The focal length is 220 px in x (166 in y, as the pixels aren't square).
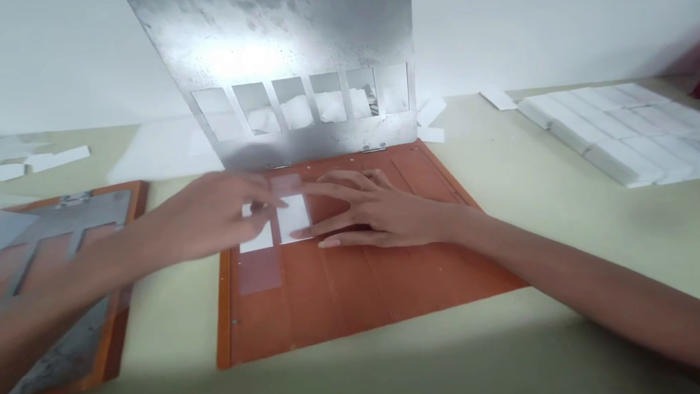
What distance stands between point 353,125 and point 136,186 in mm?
324

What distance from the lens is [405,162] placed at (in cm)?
31.9

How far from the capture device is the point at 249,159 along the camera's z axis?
0.955ft

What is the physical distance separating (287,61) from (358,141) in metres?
0.15

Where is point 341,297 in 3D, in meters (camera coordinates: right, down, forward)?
(-0.008, 0.126, 0.225)

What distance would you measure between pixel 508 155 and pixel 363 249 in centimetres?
30.3

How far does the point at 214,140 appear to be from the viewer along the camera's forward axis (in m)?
0.27

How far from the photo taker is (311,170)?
0.31 meters

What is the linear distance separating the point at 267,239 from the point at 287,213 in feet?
0.14

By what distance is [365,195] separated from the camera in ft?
0.79

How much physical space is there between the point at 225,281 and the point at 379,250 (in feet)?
0.53

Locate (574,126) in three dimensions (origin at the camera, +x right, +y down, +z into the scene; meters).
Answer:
(0.346, -0.145, 0.339)

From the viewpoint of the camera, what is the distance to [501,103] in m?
0.41

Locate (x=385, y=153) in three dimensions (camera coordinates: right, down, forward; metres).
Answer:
(0.054, -0.087, 0.327)

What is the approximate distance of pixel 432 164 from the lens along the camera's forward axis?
31.5 centimetres

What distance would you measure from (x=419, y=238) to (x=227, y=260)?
204 mm

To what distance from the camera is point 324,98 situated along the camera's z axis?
0.32 m

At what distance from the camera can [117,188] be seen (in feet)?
0.96
